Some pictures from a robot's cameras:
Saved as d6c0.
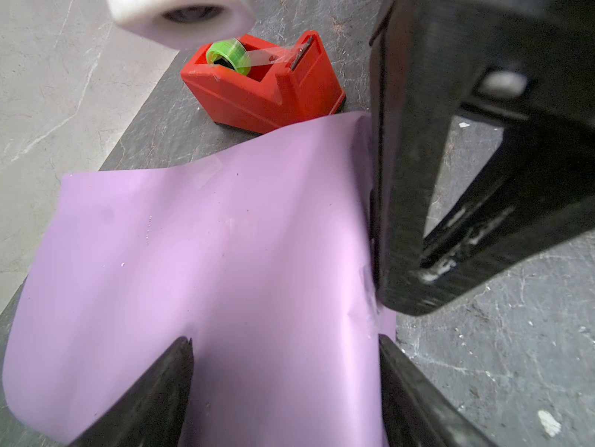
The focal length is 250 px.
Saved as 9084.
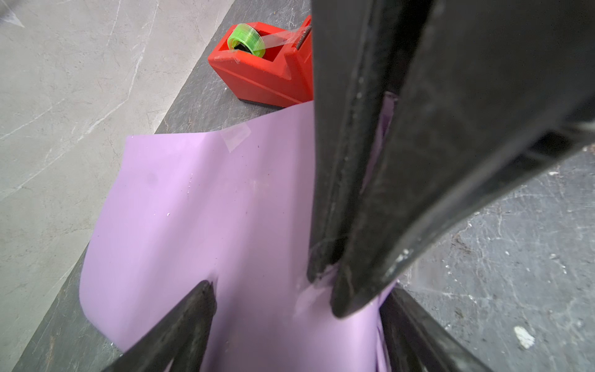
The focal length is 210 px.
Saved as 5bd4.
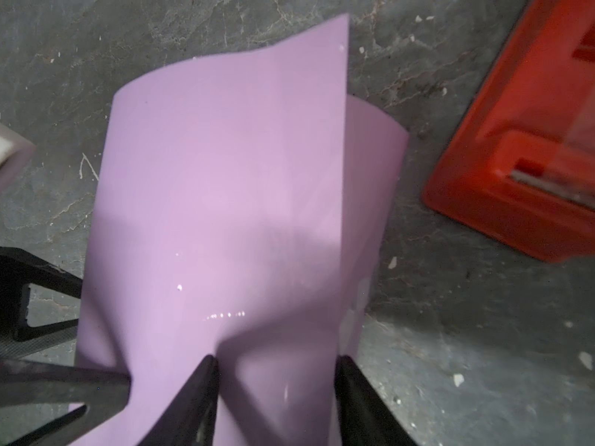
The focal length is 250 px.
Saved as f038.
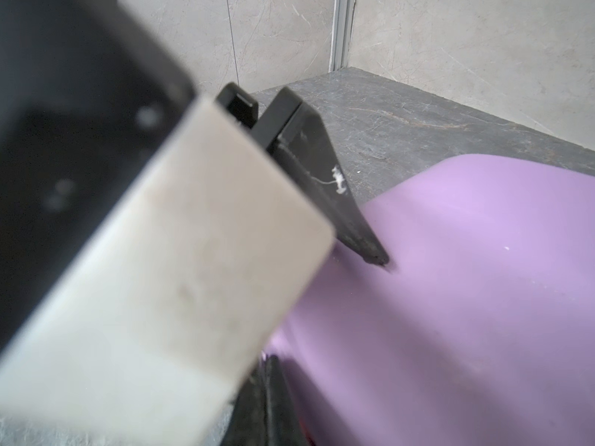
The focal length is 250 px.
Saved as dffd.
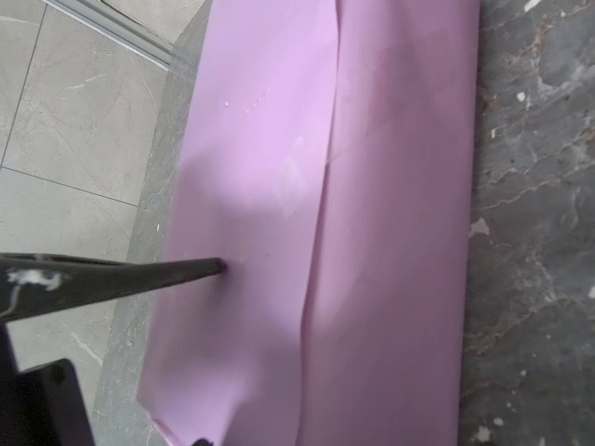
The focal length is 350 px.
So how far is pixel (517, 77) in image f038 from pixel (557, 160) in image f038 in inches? They're about 6.0 inches apart.
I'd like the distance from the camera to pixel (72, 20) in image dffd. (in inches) About 27.1 inches.
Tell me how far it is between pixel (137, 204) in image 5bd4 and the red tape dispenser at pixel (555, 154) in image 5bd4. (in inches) roughly 5.5 inches
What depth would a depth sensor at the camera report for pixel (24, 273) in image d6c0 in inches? Its depth is about 13.2 inches.
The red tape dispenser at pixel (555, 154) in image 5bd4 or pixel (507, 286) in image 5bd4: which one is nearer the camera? Pretty sure it's the red tape dispenser at pixel (555, 154) in image 5bd4.
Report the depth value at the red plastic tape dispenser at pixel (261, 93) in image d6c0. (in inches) The camera is 8.0 inches from the red plastic tape dispenser at pixel (261, 93) in image d6c0.
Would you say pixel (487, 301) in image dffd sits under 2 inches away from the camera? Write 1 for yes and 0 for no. 0
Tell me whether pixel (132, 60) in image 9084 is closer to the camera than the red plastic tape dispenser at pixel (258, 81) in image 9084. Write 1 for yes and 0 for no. 0
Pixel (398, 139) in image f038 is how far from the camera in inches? That's 15.0 inches.
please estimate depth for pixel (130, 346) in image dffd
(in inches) Looks like 19.1 inches.
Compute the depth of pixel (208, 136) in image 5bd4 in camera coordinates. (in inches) Around 3.3 inches.
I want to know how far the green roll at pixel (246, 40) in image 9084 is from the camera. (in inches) Approximately 8.6 inches.
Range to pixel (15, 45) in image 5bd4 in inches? I'd say 11.7 inches.
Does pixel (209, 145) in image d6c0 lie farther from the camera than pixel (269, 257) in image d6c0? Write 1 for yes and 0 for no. 1
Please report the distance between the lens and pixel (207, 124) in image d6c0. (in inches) Somewhere near 12.1 inches.
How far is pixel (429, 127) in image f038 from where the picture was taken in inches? About 15.9 inches.
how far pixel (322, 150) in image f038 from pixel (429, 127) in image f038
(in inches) Just about 14.6 inches.
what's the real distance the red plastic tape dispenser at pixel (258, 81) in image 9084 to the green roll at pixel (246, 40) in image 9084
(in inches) 1.5 inches
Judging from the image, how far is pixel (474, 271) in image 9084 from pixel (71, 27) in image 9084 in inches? Somewhere around 22.6 inches.
